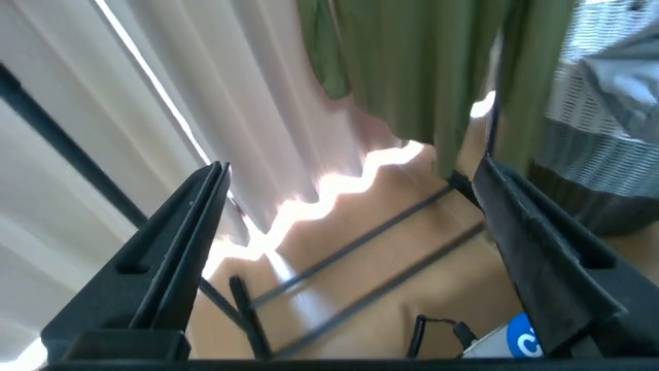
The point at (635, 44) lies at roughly 52.5 centimetres from the camera.
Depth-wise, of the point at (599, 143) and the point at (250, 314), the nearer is the point at (599, 143).
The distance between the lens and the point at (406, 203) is 104.2 centimetres.
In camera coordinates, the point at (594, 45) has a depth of 55.9 centimetres.
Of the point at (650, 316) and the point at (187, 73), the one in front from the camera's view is the point at (650, 316).
